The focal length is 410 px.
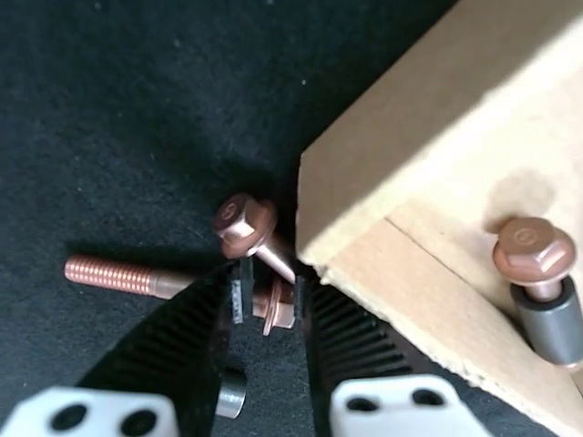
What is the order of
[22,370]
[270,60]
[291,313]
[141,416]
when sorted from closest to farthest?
[141,416], [270,60], [291,313], [22,370]

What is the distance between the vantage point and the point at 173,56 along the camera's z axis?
102 millimetres

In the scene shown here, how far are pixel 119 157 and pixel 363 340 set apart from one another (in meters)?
0.083

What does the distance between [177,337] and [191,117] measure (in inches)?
2.19

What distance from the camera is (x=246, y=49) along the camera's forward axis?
99mm

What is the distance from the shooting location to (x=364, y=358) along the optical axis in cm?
8.6

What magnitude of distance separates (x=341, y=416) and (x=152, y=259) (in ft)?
0.282

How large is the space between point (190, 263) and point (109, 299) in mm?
36

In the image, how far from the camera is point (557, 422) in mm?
105

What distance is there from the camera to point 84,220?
0.434ft

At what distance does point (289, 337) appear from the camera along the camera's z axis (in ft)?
0.493

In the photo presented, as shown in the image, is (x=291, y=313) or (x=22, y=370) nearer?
(x=291, y=313)

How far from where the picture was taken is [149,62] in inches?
4.07

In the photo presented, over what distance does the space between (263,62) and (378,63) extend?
2.7 cm

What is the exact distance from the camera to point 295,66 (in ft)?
0.328

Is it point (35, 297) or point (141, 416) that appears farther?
point (35, 297)

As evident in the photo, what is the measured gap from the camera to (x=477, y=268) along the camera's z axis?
127 millimetres

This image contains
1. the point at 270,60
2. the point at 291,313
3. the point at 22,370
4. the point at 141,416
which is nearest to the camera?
the point at 141,416

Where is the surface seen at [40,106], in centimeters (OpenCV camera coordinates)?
(-6.6, -2.9, 11.3)

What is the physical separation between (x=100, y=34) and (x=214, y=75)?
0.095 ft

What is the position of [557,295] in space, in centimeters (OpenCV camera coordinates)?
(7.2, 2.2, 10.9)

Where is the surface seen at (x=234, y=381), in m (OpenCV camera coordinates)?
(-0.019, 0.064, 0.159)

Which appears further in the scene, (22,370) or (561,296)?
(22,370)
